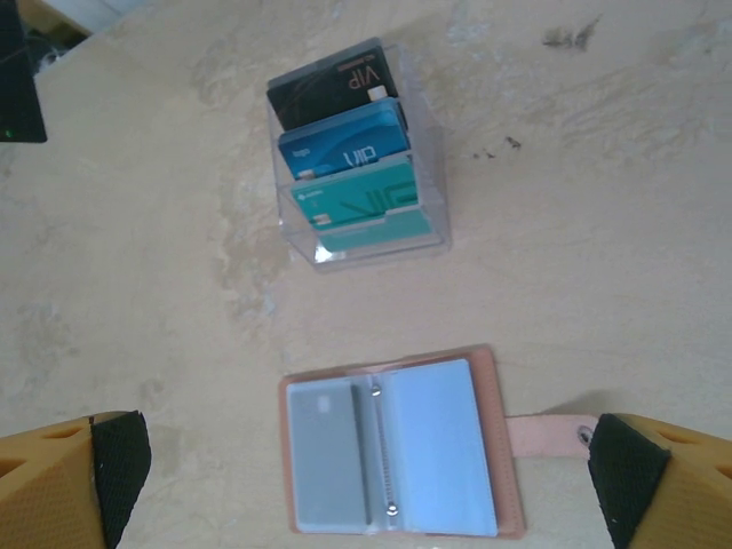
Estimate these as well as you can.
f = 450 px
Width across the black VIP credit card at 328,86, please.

Around 1.3 inches.

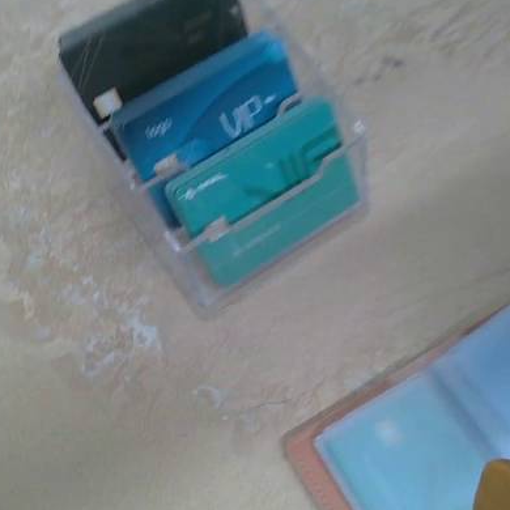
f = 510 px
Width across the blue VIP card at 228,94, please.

Around 1.4 inches.

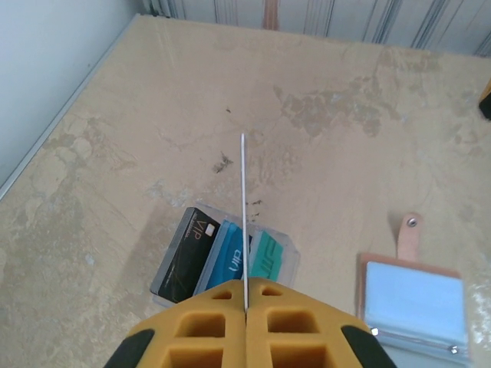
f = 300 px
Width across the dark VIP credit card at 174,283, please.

Around 1.5 inches.

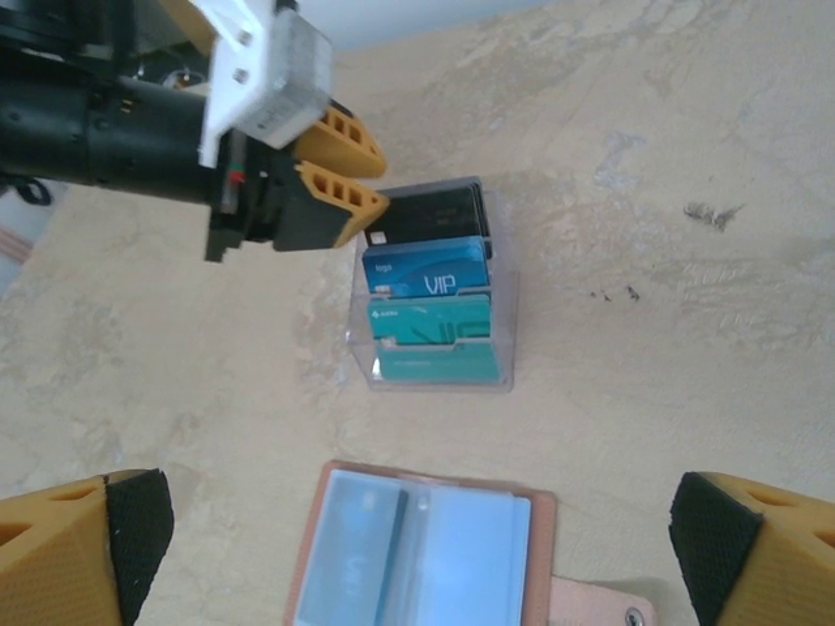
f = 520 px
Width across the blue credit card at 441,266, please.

Around 1.5 inches.

